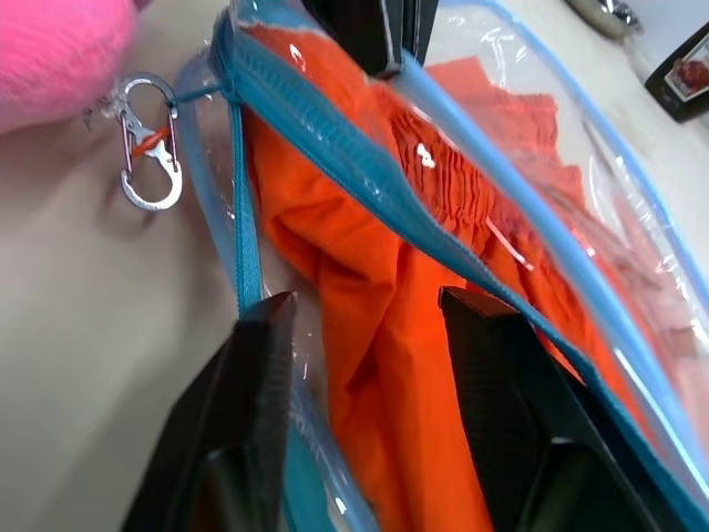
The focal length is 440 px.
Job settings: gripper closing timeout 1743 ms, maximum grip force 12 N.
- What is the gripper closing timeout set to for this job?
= 1743 ms
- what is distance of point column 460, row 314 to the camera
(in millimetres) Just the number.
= 86
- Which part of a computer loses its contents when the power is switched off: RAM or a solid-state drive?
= RAM loses its contents when the power is switched off.
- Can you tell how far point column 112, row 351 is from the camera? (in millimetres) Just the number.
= 121
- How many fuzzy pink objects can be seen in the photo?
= There is one fuzzy pink object.
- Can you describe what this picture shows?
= Black gripper fingers are positioned over an open clear plastic pouch with blue trim that holds bright orange fabric, with a small metal clip and something pink and fuzzy beside it on a pale surface.
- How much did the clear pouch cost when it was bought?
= I can't tell its price from the photo.
